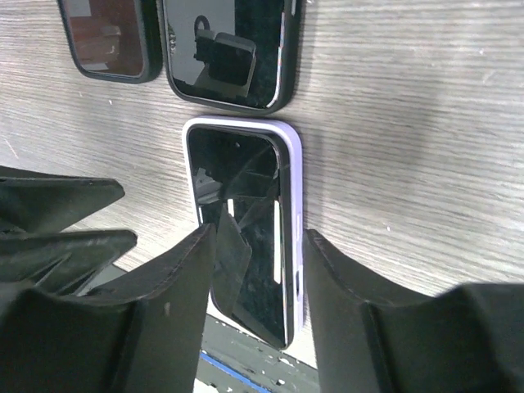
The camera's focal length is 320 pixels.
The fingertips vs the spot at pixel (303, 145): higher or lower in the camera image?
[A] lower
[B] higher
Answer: A
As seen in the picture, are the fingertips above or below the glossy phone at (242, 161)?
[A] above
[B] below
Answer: B
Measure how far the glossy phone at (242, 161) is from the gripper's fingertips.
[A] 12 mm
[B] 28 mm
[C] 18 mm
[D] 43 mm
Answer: D
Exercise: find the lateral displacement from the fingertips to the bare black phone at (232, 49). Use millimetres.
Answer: Left 12 mm.
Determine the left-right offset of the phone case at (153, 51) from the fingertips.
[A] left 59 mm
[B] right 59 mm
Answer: A
